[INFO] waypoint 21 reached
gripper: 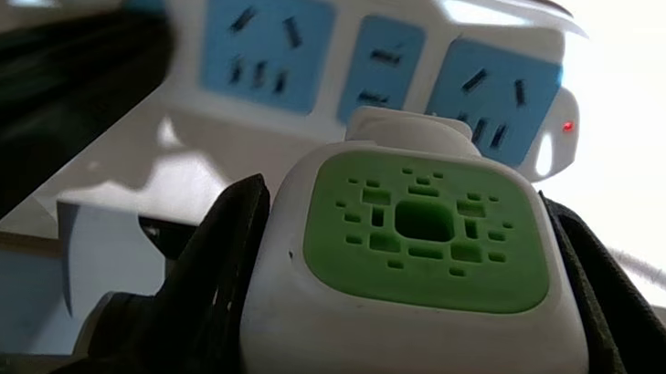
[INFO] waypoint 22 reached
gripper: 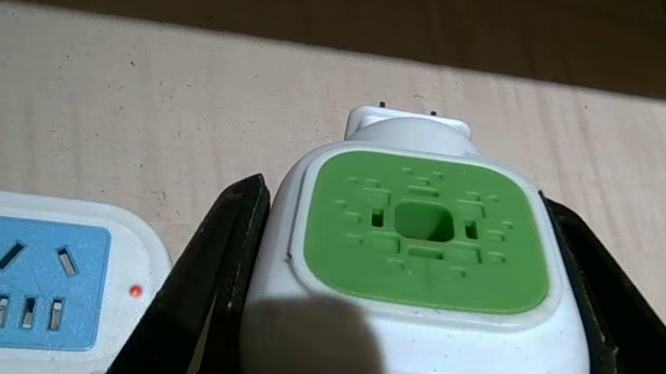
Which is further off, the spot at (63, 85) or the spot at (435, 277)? The spot at (63, 85)
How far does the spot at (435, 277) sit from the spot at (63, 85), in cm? 18.0 cm
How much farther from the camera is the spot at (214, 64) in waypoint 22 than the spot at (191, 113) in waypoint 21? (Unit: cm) 3.5 cm
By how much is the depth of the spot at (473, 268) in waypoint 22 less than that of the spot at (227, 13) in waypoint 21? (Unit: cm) 9.5 cm
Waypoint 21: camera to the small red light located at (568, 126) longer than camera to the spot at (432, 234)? Yes
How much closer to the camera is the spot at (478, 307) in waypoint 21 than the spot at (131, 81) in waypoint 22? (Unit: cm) 14.4 cm
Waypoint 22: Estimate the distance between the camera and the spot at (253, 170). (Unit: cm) 22.2 cm
